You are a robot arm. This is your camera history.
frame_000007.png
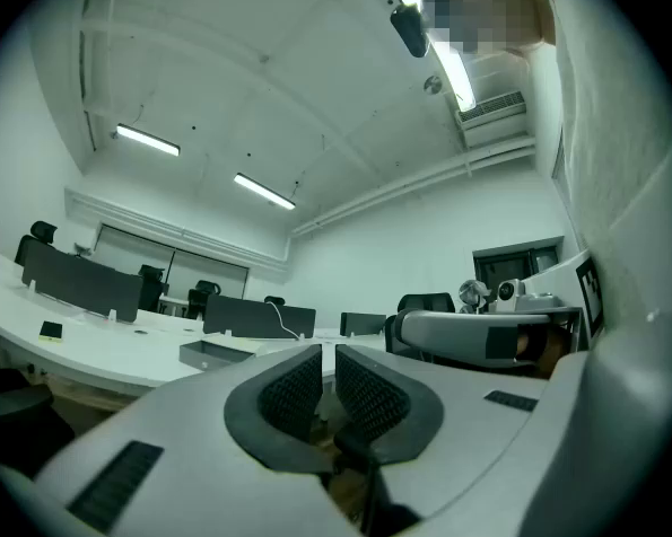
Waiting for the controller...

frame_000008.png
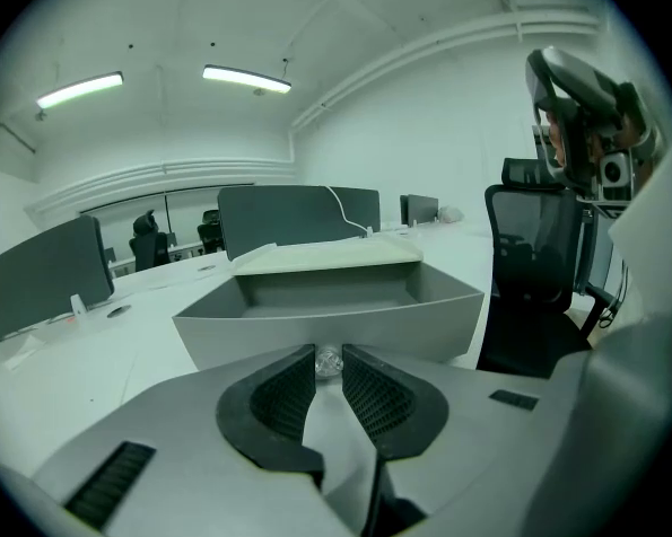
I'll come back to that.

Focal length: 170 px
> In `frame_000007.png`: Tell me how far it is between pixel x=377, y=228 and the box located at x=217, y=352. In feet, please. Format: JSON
{"result_ft": 9.3}
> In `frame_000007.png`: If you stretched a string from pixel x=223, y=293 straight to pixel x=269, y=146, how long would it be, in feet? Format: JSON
{"result_ft": 10.6}
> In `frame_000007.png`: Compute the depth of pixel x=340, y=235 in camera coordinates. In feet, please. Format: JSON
{"result_ft": 11.4}
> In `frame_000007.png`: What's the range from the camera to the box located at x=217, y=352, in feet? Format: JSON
{"result_ft": 1.6}
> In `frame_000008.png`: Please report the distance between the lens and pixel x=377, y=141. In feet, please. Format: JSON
{"result_ft": 6.8}
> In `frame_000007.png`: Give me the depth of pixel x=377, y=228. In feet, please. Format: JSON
{"result_ft": 9.5}
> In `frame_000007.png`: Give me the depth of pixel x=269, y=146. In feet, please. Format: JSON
{"result_ft": 7.6}
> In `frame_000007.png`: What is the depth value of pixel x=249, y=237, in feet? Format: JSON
{"result_ft": 12.1}
